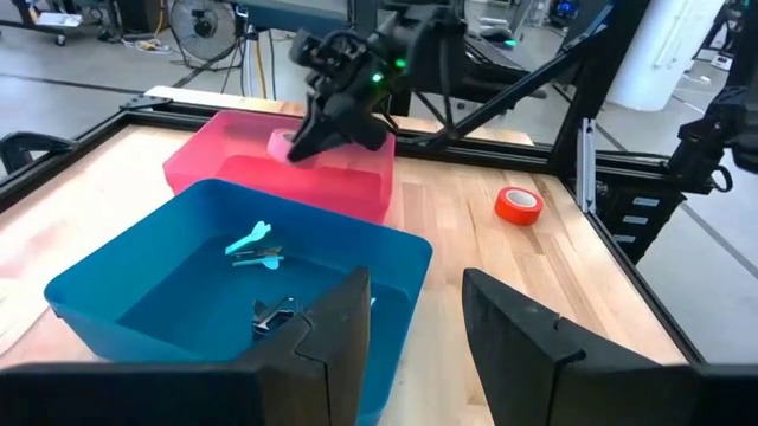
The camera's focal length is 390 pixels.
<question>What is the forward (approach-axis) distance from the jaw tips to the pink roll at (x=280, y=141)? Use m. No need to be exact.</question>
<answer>0.36 m</answer>
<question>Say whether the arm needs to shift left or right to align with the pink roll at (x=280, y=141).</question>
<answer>left</answer>
